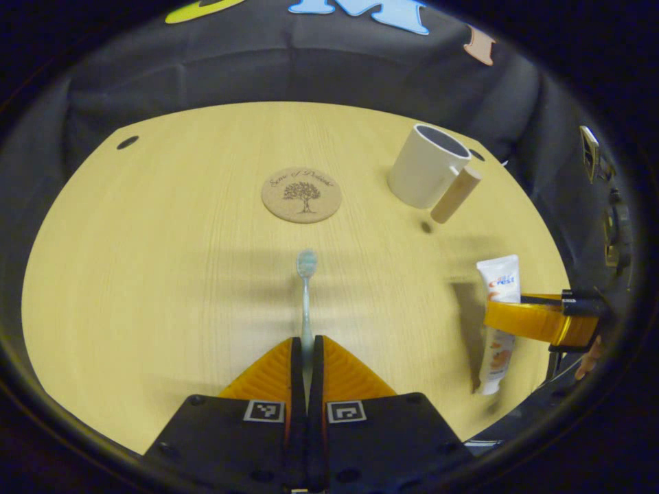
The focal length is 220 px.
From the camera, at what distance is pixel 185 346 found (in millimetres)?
141

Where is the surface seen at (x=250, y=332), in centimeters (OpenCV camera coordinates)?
(-6.5, 8.1, 16.2)

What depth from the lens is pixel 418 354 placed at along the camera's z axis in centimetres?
17.6

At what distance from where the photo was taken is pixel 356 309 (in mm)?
190

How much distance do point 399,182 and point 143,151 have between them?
459 millimetres

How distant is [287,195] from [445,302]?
22.2cm

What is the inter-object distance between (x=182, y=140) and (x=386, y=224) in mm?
381

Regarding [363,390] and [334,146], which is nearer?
[363,390]

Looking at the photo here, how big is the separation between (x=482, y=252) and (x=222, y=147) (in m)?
0.426

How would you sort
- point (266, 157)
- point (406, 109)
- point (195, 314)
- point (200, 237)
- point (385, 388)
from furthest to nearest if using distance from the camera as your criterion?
point (406, 109)
point (266, 157)
point (200, 237)
point (195, 314)
point (385, 388)

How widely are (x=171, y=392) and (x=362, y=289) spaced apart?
0.703 ft

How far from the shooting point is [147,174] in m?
0.235

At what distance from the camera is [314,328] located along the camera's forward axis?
17.4 centimetres

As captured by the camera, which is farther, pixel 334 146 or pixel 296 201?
pixel 334 146

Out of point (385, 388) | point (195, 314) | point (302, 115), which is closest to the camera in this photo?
point (385, 388)

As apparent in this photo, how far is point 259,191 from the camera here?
0.243 metres

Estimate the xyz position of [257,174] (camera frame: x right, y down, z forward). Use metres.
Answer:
(-0.091, -0.107, 0.257)

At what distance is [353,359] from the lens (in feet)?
0.363

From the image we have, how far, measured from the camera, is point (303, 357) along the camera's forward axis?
117 mm

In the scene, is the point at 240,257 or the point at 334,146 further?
the point at 334,146

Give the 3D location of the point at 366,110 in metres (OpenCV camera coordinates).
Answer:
(0.104, -0.387, 0.447)

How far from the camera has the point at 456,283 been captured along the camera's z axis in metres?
0.224

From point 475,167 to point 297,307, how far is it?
1.613 ft
